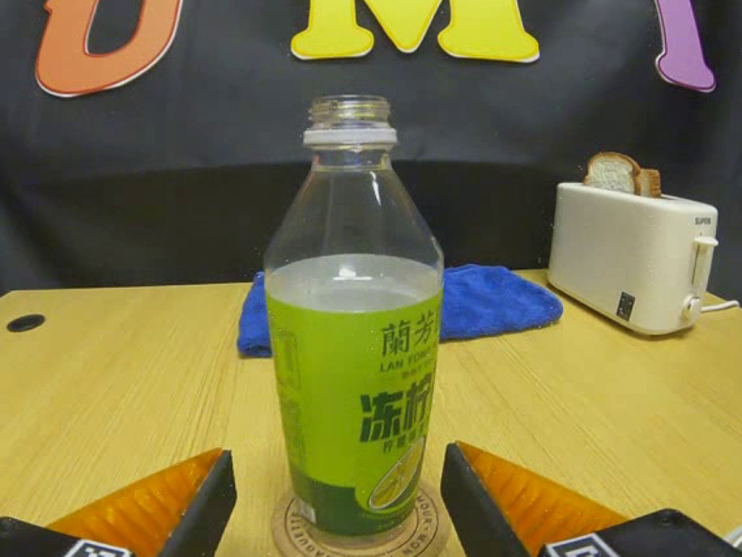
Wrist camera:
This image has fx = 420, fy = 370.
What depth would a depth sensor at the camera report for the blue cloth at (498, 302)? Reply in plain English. It's roughly 40 centimeters from the lens.
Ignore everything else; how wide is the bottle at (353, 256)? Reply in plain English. Close to 5 centimeters.
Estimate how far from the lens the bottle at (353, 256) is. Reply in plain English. It's 12 centimeters away.
